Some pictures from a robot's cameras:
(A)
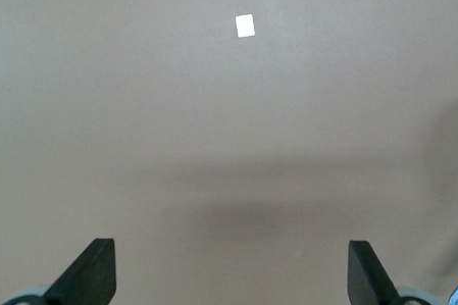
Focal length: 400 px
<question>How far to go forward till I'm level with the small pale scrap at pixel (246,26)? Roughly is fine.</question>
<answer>43 centimetres.</answer>
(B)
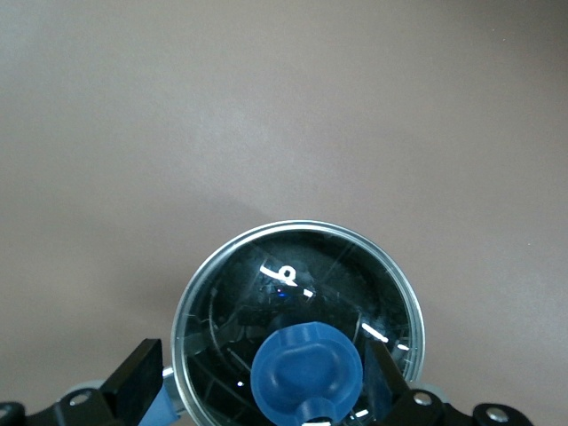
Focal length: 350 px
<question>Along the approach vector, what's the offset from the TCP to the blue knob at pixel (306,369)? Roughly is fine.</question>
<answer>2 centimetres.</answer>
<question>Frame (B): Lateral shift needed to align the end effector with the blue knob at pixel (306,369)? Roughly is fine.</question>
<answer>Right 2 centimetres.</answer>
